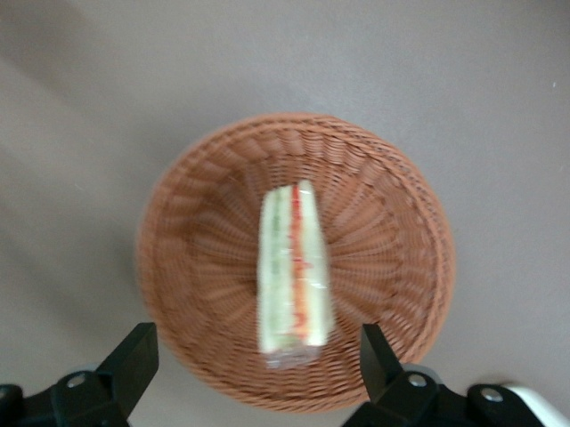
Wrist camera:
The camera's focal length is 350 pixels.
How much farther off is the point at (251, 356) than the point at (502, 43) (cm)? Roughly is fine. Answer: 6
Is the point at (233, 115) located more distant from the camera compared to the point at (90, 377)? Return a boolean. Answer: True
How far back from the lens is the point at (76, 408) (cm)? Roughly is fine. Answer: 9
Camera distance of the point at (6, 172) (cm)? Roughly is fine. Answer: 37
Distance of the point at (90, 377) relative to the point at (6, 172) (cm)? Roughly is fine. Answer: 38
